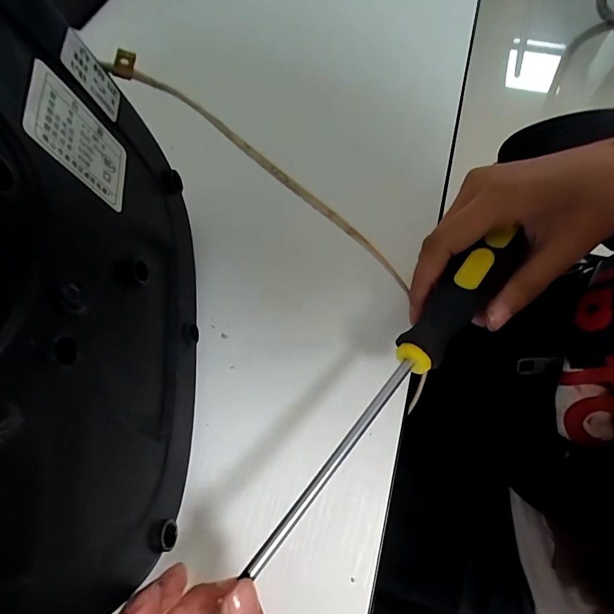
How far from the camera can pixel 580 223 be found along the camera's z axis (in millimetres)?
207

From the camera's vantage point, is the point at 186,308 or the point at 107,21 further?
the point at 107,21

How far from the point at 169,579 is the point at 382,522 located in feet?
0.351

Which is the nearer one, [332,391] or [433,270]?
[433,270]

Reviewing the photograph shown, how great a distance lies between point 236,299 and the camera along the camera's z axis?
0.253 m

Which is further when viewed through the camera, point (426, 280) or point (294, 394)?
point (294, 394)

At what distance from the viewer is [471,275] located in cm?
20.7

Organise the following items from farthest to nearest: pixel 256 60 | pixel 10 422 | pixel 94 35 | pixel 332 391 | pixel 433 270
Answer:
pixel 94 35 > pixel 256 60 > pixel 332 391 > pixel 433 270 > pixel 10 422

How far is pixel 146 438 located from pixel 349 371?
11.1 centimetres

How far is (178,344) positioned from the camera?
22.3 cm

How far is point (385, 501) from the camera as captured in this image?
0.708 ft

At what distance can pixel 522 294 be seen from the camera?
0.210m

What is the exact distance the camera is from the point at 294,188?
227 mm

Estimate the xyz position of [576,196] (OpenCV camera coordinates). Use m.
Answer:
(0.131, -0.053, 0.205)

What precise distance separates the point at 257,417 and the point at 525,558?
290 millimetres

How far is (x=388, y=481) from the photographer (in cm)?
21.9

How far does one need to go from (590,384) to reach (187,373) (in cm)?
23.2

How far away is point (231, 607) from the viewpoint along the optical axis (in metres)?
0.142

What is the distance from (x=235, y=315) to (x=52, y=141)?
4.90 inches

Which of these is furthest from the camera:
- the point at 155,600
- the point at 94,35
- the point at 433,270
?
the point at 94,35

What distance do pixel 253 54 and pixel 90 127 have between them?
0.200 metres

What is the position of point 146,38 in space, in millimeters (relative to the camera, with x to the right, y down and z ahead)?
(-137, -229, 370)

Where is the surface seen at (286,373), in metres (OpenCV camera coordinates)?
(-0.012, 0.037, 0.238)
